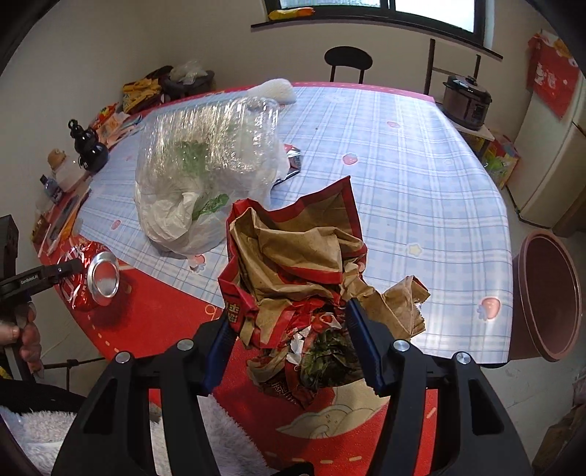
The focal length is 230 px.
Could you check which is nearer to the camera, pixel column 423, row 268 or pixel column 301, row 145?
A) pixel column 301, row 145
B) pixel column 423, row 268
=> B
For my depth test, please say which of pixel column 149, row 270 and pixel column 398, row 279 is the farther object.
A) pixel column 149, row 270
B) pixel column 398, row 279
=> A
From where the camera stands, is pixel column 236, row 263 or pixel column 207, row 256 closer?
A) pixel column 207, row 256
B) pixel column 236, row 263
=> B
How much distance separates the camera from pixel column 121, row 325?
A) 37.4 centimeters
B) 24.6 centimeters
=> B
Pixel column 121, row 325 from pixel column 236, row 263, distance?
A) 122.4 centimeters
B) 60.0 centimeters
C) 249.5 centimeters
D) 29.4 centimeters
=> D
